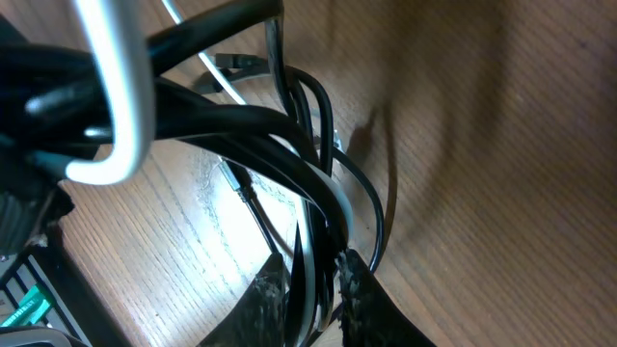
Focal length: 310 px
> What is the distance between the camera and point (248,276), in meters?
0.219 m
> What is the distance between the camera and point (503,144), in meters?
0.167 m
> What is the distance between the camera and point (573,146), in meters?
0.158 m
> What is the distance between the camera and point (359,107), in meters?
0.188 m
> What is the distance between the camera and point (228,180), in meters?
0.216 m
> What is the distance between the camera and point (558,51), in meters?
0.157 m
